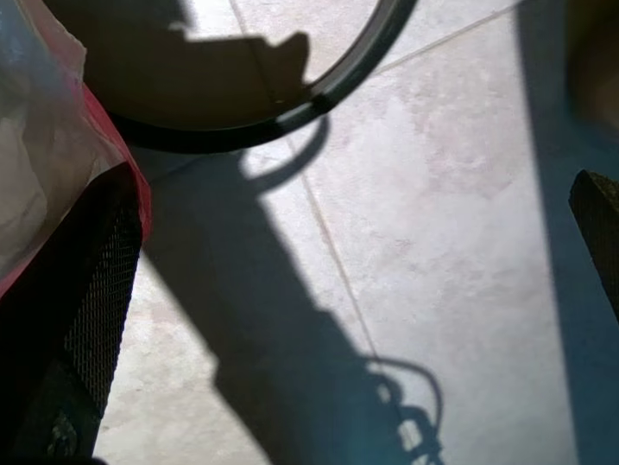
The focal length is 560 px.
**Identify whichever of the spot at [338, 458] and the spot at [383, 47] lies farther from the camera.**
the spot at [338, 458]

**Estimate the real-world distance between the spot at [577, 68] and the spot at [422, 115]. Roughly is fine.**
13 centimetres

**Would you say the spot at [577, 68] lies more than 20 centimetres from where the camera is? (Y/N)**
Y

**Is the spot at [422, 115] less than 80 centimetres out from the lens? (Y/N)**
Y

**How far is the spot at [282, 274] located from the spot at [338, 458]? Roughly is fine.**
20 centimetres

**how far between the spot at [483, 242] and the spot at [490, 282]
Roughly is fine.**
4 centimetres

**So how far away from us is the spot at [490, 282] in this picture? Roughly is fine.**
46 centimetres

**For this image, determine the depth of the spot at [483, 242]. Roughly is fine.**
44 centimetres

